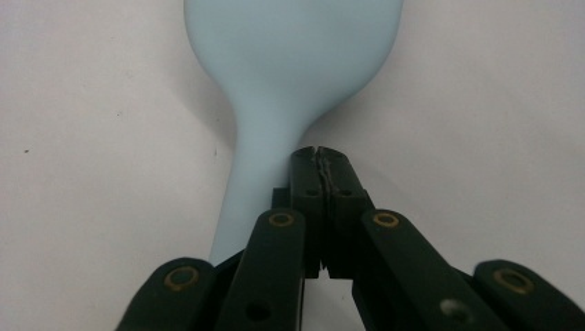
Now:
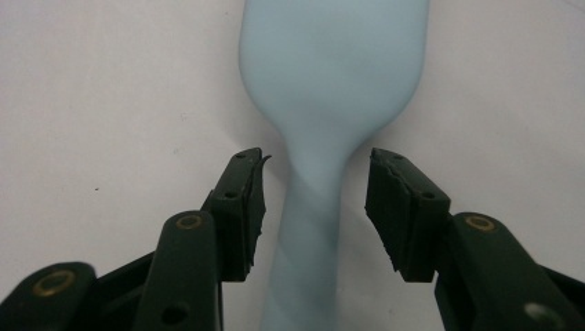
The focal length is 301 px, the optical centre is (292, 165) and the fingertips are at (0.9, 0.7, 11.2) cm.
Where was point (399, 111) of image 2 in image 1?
[365, 82]
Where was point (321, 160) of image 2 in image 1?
[272, 135]
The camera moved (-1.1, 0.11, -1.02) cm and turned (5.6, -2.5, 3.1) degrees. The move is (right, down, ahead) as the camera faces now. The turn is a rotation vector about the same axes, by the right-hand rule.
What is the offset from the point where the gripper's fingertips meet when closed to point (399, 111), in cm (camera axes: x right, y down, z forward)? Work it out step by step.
In image 1: (365, 82)
Lens distortion: small
Corrected for the turn = (365, 82) rotated by (-5.6, 2.5, -3.1) degrees = (373, 108)
Shift in x = 373 - 399 = -26 px
Pixels from centre = 373 - 292 = 81 px
Depth = (focal length * move right - pixels from centre * move ahead) / shift = (301 * (-1.1) - 81 * (-1.02)) / (-26) = (-331.1 - (-82.62)) / (-26) = -248.48 / (-26) = 9.6 cm
Right of the camera = (x - centre x) * depth / focal length = (399 - 292) * 9.6 / 301 = 3.4 cm
Down from the camera = (y - centre y) * depth / focal length = (111 - 165) * 9.6 / 301 = -1.7 cm
Offset = (right, down, depth) - fingertips = (3.4, -1.7, 9.6) - (0.9, 0.7, 11.2) = (2.5, -2.4, -1.6) cm
Between the fingers? no
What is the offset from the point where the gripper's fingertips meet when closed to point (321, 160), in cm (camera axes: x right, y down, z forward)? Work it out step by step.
In image 1: (272, 135)
Lens distortion: small
Corrected for the turn = (272, 135) rotated by (-5.6, 2.5, -3.1) degrees = (284, 165)
Shift in x = 284 - 321 = -37 px
Pixels from centre = 284 - 292 = -8 px
Depth = (focal length * move right - pixels from centre * move ahead) / shift = (301 * (-1.1) - (-8) * (-1.02)) / (-37) = (-331.1 - 8.16) / (-37) = -339.26 / (-37) = 9.2 cm
Right of the camera = (x - centre x) * depth / focal length = (321 - 292) * 9.2 / 301 = 0.9 cm
Down from the camera = (y - centre y) * depth / focal length = (160 - 165) * 9.2 / 301 = -0.2 cm
Offset = (right, down, depth) - fingertips = (0.9, -0.2, 9.2) - (0.9, 0.7, 11.2) = (0.0, -0.9, -2.0) cm
Between the fingers? maybe
